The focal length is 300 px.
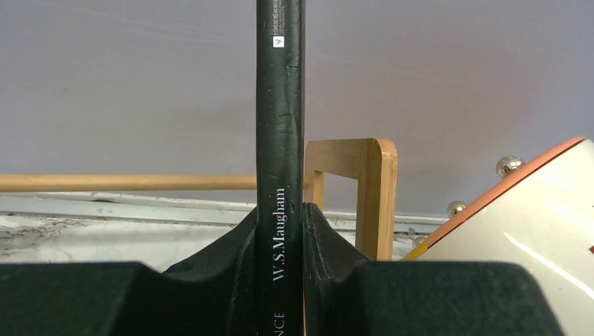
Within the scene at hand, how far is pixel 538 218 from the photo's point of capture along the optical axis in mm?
197

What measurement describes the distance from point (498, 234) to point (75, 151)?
40.6 cm

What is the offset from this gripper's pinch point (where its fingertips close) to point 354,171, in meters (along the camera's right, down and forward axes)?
(0.047, -0.018, 0.073)

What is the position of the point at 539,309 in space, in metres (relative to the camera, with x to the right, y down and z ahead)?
(0.025, 0.014, 0.031)

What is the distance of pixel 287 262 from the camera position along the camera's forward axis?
11.2 cm

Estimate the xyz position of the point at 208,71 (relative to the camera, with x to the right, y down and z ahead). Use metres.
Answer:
(-0.082, -0.090, 0.270)

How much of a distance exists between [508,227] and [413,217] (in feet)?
0.940

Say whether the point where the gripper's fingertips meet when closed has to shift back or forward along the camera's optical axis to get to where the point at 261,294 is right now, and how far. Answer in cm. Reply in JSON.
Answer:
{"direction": "back", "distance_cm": 5.4}

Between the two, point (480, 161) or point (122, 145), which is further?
point (480, 161)

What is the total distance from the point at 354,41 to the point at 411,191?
25.7 cm

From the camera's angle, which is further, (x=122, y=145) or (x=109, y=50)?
(x=122, y=145)

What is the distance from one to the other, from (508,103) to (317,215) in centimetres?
31.6

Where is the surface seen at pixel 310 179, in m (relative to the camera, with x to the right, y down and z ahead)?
(0.011, 0.008, 0.306)

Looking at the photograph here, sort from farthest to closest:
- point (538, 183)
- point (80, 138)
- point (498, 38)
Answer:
point (80, 138) → point (498, 38) → point (538, 183)

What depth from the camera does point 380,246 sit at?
0.628ft

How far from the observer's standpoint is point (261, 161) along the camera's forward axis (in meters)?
0.112

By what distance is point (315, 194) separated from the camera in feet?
0.995

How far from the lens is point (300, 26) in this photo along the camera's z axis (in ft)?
0.361

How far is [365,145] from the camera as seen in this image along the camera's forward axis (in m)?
0.208

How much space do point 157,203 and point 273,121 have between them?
345 millimetres

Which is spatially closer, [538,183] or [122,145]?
[538,183]

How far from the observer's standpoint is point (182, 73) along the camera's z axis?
269 mm

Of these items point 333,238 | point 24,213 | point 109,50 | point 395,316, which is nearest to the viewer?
point 395,316

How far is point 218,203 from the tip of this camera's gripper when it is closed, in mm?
292

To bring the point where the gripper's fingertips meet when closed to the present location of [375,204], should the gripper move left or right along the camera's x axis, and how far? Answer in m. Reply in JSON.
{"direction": "right", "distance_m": 0.056}

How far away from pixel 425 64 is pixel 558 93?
167mm

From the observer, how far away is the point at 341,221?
1.483ft
